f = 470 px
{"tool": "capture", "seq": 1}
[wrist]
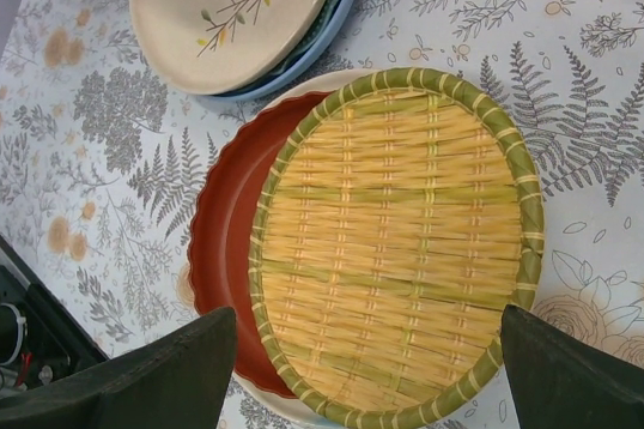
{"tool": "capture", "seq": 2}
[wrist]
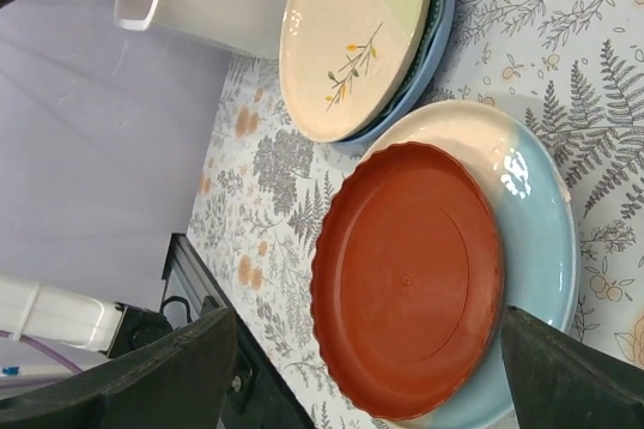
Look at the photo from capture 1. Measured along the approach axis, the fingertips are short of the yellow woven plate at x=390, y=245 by 74 mm.
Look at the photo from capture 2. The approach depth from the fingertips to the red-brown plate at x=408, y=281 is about 104 mm.
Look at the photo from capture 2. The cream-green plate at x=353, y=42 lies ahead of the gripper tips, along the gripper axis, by 313 mm.
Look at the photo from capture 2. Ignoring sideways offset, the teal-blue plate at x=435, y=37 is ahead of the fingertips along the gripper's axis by 259 mm.
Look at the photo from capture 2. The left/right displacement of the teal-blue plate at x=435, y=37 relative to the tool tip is 45 mm to the right.
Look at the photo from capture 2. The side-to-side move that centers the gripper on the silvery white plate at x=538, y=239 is 86 mm to the right.
